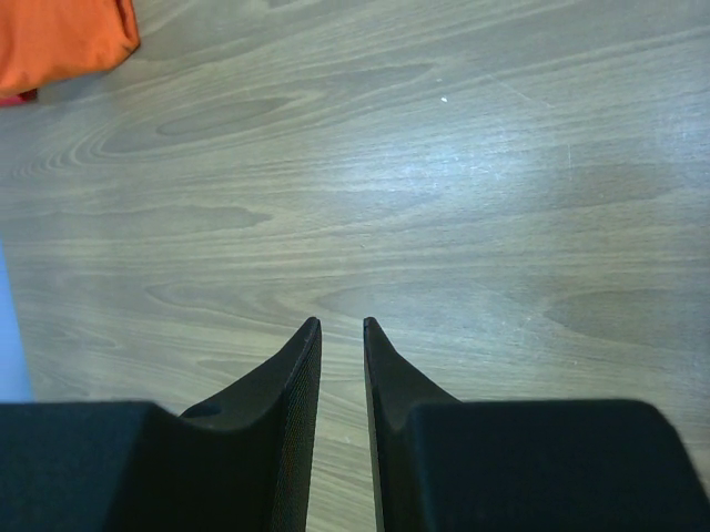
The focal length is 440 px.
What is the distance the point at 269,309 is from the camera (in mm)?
347

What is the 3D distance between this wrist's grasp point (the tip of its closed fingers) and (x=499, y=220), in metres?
0.131

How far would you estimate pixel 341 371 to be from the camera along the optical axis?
0.319 m

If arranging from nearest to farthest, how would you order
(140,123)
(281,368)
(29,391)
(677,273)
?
(281,368)
(677,273)
(140,123)
(29,391)

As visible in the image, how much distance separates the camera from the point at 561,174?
0.717 ft

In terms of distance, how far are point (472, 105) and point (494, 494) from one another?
0.778 feet

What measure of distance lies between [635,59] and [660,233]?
80mm

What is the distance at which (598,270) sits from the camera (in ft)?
0.712

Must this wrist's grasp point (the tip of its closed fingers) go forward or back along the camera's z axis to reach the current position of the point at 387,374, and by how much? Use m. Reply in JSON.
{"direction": "back", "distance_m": 0.054}

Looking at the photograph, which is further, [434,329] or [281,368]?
[434,329]

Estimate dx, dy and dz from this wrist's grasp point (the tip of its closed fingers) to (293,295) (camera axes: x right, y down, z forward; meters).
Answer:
(-0.043, 0.001, 0.181)

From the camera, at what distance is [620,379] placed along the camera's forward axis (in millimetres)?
220

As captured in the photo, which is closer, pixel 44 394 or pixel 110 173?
pixel 110 173

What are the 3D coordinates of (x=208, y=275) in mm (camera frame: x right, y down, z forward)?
(-132, 6, 381)

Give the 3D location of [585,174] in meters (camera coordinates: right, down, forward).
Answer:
(0.112, -0.046, 0.213)

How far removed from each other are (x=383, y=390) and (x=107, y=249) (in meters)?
0.471

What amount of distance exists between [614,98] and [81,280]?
0.549m

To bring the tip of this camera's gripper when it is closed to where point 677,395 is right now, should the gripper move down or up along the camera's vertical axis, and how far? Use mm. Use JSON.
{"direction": "down", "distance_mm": 42}

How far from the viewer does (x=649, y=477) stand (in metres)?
0.030

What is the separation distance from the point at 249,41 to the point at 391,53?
11.8 cm

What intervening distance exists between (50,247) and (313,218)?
42.0 centimetres

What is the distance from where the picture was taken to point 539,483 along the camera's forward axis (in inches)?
1.18

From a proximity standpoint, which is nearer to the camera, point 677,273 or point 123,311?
point 677,273

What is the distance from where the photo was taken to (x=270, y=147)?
0.318m

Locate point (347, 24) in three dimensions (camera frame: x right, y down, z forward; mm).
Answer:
(-6, -150, 267)

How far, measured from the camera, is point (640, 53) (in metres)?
0.193

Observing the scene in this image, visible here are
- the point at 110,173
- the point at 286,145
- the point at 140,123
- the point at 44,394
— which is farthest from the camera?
the point at 44,394
